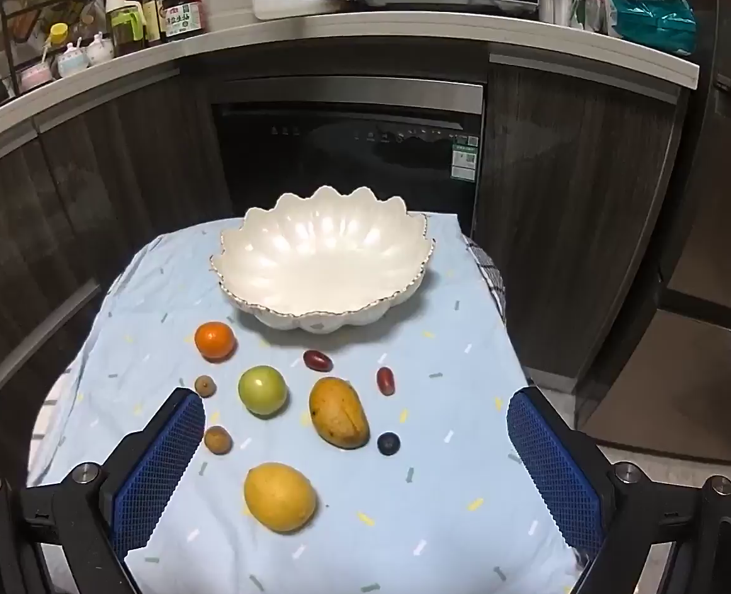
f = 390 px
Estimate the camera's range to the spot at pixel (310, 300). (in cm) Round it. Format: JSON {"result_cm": 49}
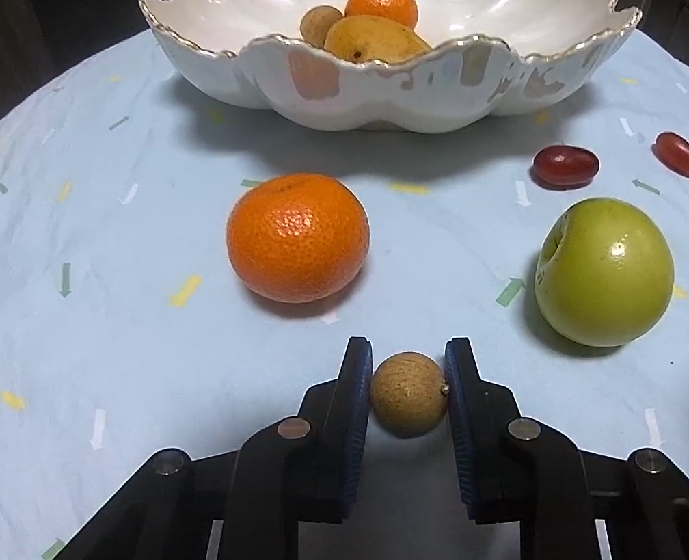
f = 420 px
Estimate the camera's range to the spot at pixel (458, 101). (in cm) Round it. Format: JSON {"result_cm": 14}
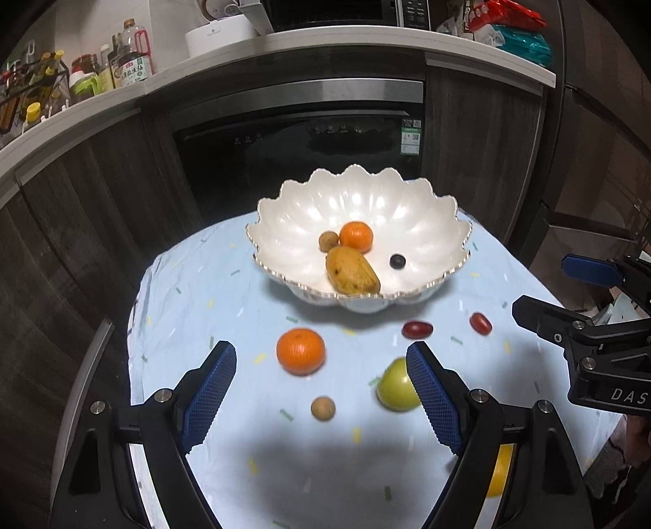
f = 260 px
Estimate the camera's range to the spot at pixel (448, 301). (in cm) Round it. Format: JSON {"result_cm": 28}
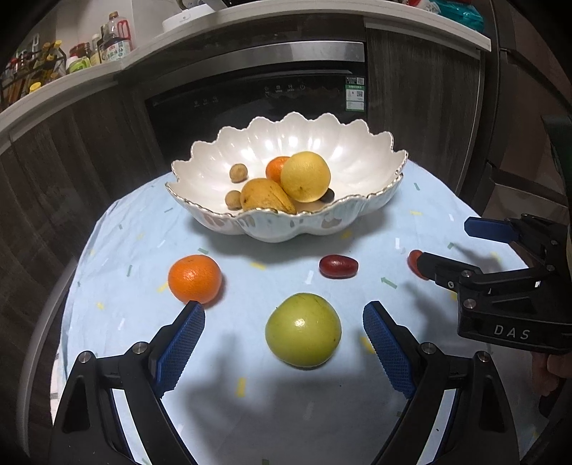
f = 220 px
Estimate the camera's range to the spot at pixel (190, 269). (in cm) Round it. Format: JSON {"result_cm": 16}
